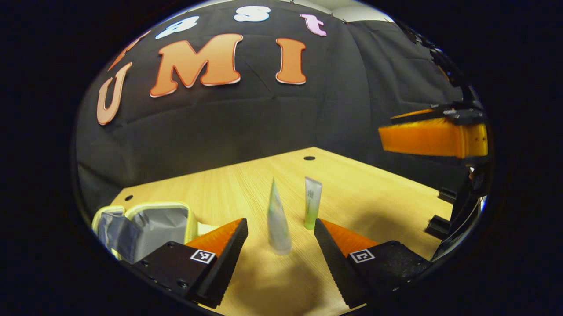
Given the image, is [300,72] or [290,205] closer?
[290,205]

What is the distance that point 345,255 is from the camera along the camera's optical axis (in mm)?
65

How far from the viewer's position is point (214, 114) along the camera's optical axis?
506 millimetres

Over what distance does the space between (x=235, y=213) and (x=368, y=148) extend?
2.984 feet

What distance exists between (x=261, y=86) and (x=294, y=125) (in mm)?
284

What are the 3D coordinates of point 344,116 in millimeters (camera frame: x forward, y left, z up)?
(736, -377, 302)

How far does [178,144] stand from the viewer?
0.48 meters

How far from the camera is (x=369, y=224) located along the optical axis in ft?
0.78

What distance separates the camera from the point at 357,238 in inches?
3.36

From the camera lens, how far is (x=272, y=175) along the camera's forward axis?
526 millimetres

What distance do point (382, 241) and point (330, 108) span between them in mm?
766

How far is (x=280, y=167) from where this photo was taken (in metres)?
0.60

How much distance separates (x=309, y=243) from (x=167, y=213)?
12.54 inches

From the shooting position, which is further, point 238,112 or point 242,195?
point 238,112

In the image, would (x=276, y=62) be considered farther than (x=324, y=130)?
No

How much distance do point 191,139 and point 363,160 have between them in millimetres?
1034

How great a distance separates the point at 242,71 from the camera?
463 millimetres

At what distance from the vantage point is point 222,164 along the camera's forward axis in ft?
2.06

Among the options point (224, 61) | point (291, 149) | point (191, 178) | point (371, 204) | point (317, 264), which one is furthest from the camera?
point (291, 149)

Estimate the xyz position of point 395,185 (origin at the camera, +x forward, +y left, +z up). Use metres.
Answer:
(0.368, -0.402, -0.098)

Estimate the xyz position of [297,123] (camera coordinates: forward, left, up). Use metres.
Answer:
(0.712, -0.089, 0.220)

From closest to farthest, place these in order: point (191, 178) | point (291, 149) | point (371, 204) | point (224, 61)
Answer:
point (371, 204) → point (224, 61) → point (191, 178) → point (291, 149)

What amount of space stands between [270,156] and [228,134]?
24.9cm
